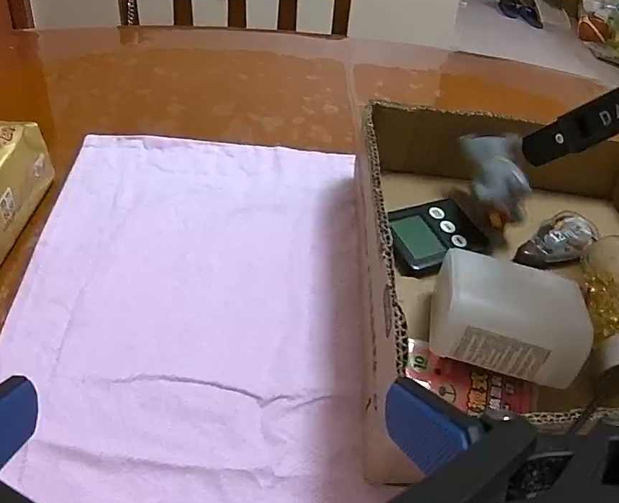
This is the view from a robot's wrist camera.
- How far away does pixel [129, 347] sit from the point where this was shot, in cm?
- 28.6 centimetres from the camera.
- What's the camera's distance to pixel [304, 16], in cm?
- Its depth is about 202.1 centimetres.
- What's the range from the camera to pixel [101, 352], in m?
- I'd say 0.282 metres.
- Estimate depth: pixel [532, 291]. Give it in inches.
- Its depth is about 10.5 inches.
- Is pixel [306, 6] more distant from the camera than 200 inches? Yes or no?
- No
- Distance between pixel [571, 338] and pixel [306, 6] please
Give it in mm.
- Close to 2018 millimetres.
